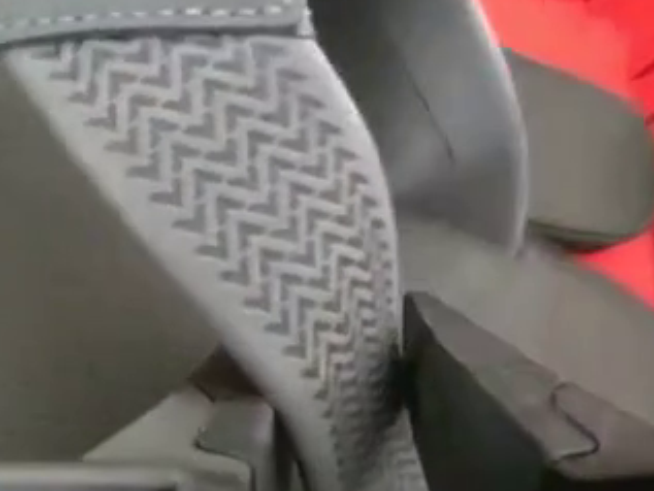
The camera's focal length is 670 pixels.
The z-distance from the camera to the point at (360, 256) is 86 mm.
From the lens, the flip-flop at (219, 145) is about 78 mm away.
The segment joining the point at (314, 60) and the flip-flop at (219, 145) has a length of 15 mm.
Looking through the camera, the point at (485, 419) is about 74 mm away.
